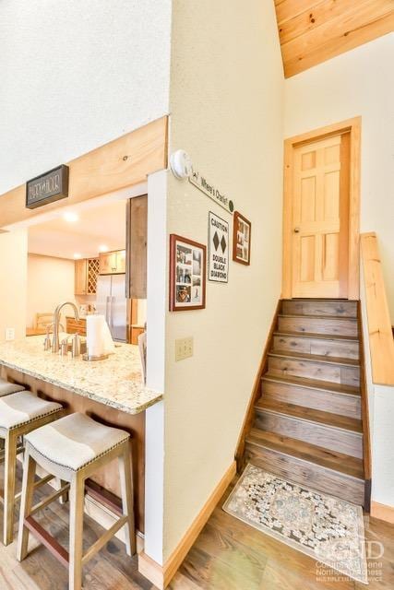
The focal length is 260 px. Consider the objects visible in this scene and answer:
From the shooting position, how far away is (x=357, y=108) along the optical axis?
2.97 meters

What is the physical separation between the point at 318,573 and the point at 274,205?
297 cm

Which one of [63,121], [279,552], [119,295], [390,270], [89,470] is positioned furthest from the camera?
[119,295]

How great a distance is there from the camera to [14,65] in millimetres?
2115

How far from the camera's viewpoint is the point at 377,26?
110 inches

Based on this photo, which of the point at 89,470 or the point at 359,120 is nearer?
the point at 89,470

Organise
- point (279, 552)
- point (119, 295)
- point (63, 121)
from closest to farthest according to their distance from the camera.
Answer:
1. point (279, 552)
2. point (63, 121)
3. point (119, 295)

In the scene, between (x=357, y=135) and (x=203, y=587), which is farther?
(x=357, y=135)

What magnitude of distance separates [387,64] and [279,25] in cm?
128

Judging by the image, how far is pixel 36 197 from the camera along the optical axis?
1.78 metres

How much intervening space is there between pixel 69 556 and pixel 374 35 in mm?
5092

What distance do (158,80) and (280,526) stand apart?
250 centimetres

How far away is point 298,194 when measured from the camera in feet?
11.1

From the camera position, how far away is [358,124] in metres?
2.96

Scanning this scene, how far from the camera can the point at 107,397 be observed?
3.74 feet

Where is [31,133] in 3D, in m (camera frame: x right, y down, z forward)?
(-1.23, -1.20, 1.92)

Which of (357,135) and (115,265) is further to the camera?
(115,265)

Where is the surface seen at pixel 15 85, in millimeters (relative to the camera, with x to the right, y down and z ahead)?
(-1473, -1701, 2096)

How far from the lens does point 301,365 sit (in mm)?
2496

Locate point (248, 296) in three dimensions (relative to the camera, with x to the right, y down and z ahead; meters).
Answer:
(0.44, 0.01, 2.19)

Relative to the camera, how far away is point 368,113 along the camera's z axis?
292cm

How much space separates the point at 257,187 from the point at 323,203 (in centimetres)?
137

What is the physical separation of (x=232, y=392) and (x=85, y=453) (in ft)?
3.46
